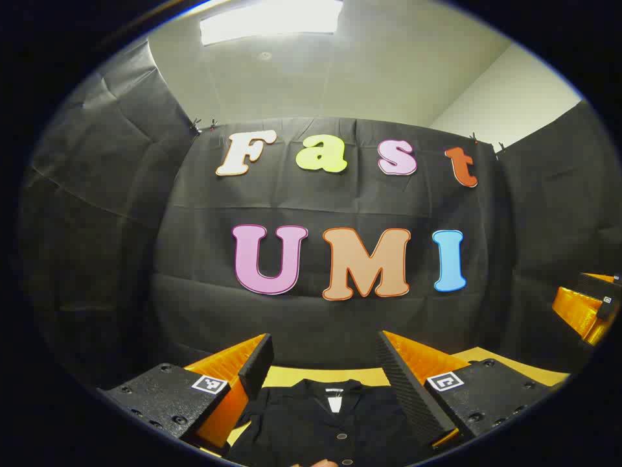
From the look of it, the spot at pixel [426, 285] is 67 centimetres from the camera.
From the look of it, the spot at pixel [438, 178] is 77 centimetres from the camera.
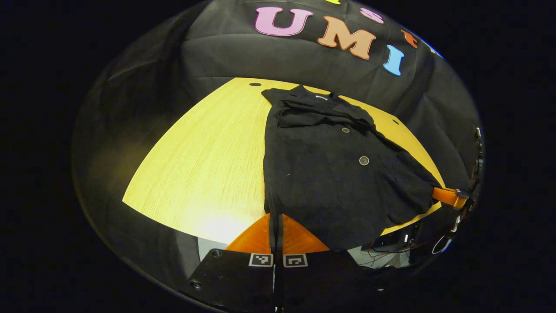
From the look of it, the spot at pixel [302, 161] is 24 centimetres from the camera.
From the look of it, the spot at pixel [303, 61] is 57 centimetres from the camera.
